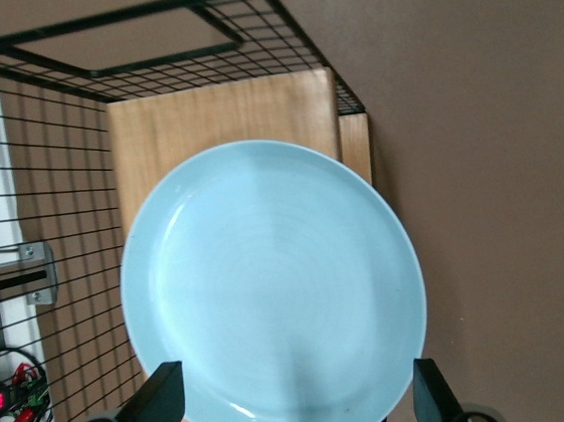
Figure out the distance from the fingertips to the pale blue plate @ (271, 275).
71mm.
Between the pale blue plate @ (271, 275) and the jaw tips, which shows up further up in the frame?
The pale blue plate @ (271, 275).
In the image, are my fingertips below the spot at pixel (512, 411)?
No.
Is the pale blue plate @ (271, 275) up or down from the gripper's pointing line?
Up.
